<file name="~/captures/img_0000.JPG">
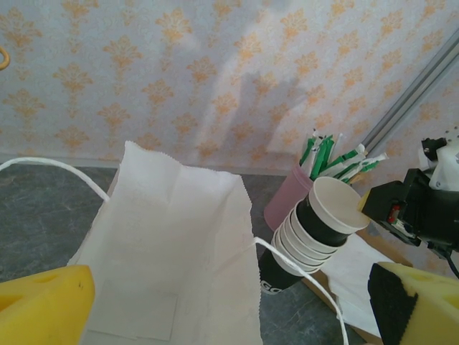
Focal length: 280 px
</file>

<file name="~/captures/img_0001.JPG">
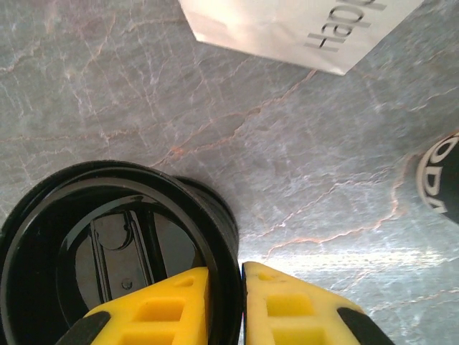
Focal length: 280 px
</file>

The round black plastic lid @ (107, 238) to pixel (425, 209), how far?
about 20.9 cm
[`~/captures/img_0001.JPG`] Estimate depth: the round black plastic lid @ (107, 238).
about 10.8 cm
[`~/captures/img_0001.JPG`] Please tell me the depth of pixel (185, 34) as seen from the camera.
about 21.0 cm
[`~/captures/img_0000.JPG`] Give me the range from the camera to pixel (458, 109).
about 65.0 cm
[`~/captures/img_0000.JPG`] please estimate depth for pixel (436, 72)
about 66.8 cm
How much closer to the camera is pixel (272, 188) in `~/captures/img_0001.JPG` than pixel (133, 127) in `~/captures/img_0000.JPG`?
36.1 cm
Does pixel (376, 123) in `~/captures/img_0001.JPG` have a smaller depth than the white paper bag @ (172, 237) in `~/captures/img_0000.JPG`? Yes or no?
yes
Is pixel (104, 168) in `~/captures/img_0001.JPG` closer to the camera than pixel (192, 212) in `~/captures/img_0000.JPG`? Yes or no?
yes
